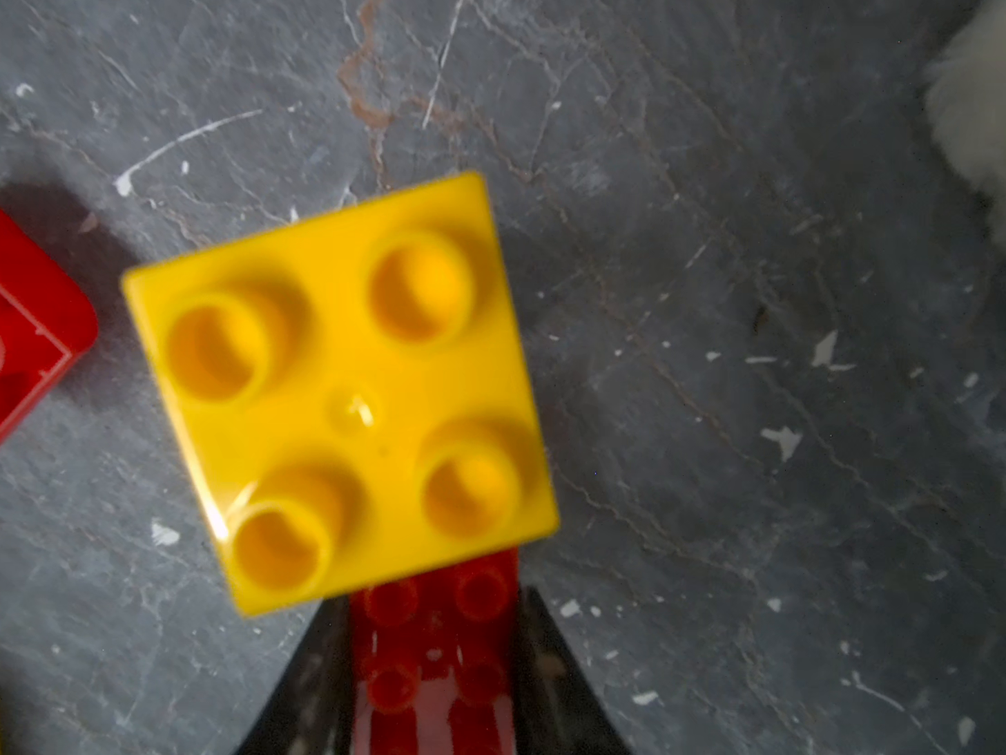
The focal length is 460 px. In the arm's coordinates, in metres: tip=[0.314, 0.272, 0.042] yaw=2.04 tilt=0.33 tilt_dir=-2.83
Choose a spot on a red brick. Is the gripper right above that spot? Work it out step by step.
Red brick: pixel (434, 646)
Going straight down, the gripper lands at: (443, 608)
Error right in the picture ≈ -0.002 m
Error up in the picture ≈ 0.002 m
Picture right, in the arm's axes = (cos(yaw), sin(yaw)) = (cos(2.04), sin(2.04)) = (-0.452, 0.892)
Picture up, in the arm's axes = (-sin(yaw), cos(yaw)) = (-0.892, -0.452)
Move = error right × picture right + error up × picture up = -0.002 × (-0.452, 0.892) + 0.002 × (-0.892, -0.452) = (-0.001, -0.003) m
New position = tip + move = (0.314, 0.272) + (-0.001, -0.003) = (0.313, 0.269) m
Length of the move = √((-0.001)² + (-0.003)²) = 0.003 m
Lined up (within 0.02 m)? 0.003 < 0.02, so yes
